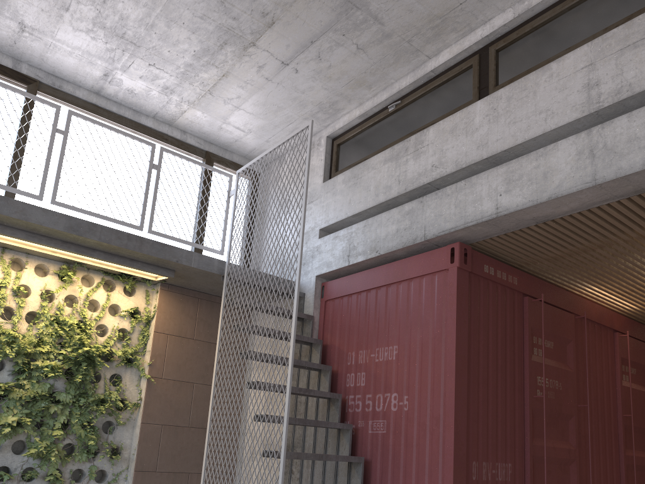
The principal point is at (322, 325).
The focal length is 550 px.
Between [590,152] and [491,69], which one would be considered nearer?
[590,152]

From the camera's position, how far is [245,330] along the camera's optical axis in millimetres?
5199

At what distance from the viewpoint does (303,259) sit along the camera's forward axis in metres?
6.46

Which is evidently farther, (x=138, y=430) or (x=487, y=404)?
(x=138, y=430)

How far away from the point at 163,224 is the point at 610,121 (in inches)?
189

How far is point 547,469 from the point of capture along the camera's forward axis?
5.21m

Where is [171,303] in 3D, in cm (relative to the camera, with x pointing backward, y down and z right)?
(-632, -25, -173)

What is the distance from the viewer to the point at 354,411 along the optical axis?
542 centimetres

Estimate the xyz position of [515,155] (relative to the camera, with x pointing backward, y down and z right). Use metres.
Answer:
(-4.52, -1.38, 1.58)

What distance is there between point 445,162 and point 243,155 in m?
3.39

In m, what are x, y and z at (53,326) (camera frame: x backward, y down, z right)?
(-5.68, 0.01, -2.76)

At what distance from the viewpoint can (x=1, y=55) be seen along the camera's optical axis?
225 inches

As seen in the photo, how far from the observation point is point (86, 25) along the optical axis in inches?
207

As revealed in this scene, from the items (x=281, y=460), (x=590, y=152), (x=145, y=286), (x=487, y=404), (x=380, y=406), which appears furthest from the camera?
(x=145, y=286)

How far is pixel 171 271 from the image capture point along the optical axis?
579 cm

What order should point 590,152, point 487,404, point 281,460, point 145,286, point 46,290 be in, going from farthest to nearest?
point 145,286 > point 46,290 > point 487,404 > point 281,460 > point 590,152

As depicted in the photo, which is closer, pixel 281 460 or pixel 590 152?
pixel 590 152

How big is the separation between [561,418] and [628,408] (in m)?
1.47

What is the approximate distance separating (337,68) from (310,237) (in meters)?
1.81

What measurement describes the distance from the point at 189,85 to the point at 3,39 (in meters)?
1.82

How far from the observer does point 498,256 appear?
5.20m

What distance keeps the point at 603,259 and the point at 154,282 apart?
4.69 meters

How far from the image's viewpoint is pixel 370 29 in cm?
504
